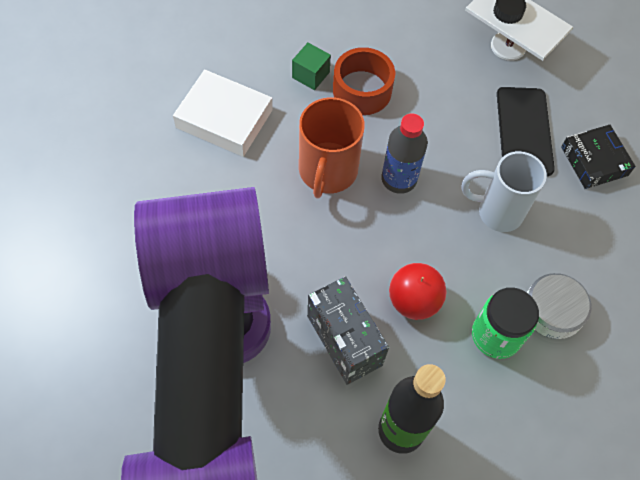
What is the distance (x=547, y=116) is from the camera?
120.4 centimetres

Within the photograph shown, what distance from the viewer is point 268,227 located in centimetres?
111.3

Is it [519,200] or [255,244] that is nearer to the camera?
[255,244]

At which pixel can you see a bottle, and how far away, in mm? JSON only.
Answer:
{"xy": [404, 155], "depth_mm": 1054}

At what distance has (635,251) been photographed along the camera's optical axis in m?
1.115

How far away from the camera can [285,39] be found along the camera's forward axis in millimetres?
1264

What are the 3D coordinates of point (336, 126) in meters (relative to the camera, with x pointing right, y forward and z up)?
(0.024, 1.135, 0.165)

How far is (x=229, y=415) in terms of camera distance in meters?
0.548

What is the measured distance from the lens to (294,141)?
3.866ft

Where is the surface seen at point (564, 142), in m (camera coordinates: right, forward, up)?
(0.368, 1.174, 0.147)

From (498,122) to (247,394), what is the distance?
568 millimetres

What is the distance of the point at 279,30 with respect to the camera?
1.272m

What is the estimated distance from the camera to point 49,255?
1.083m

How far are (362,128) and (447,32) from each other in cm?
33.1

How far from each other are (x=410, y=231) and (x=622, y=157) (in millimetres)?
337

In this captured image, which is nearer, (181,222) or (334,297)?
(181,222)

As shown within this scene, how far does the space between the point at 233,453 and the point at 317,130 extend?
678mm

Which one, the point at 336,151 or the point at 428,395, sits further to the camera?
the point at 336,151
